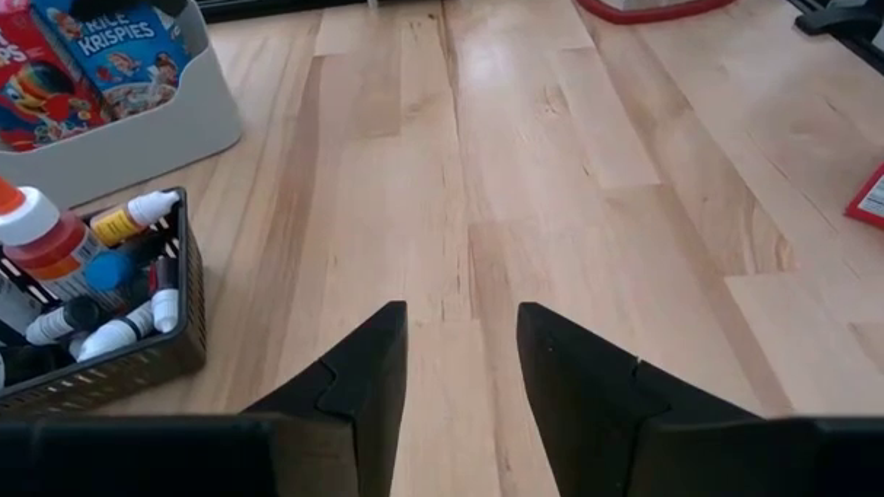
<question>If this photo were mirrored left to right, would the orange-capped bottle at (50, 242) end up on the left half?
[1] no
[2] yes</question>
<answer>[1]</answer>
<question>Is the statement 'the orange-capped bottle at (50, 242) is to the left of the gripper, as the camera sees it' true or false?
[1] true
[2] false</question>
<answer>[1]</answer>
